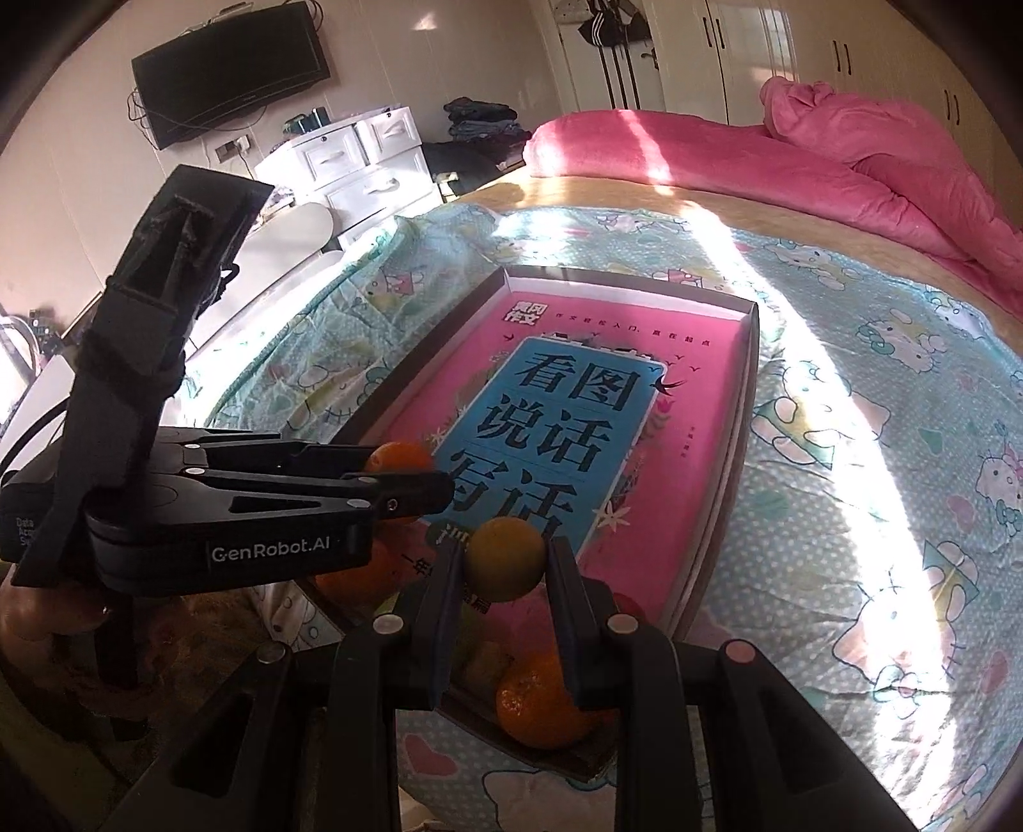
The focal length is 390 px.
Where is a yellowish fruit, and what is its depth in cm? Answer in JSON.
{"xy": [506, 553], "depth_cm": 11.6}
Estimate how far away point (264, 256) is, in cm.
90.1
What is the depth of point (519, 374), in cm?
27.8
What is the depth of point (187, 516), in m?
0.066
